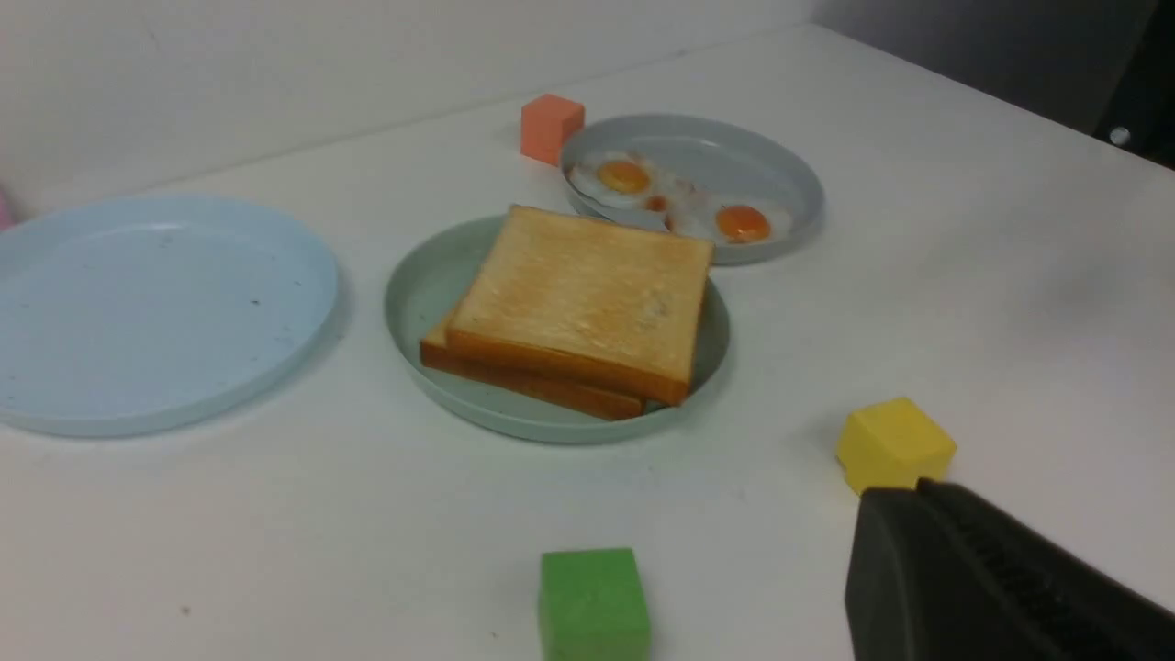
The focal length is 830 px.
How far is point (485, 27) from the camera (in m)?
0.63
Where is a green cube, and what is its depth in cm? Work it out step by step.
Pixel: (592, 600)
Edges: (538, 604), (646, 604)
Apparent size = 646 - 538 = 108 px
True size ≈ 3.7 cm
Distance from the camera = focal length × true size / apparent size = 830 × 3.7 / 108 = 28.4 cm
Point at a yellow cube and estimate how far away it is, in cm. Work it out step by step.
Pixel: (893, 442)
Edges: (838, 461), (946, 431)
Apparent size = √((946 - 838)² + (461 - 431)²) = 112 px
True size ≈ 4.9 cm
Distance from the camera = focal length × true size / apparent size = 830 × 4.9 / 112 = 36.3 cm
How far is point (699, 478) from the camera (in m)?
0.38
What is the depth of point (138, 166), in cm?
51.8
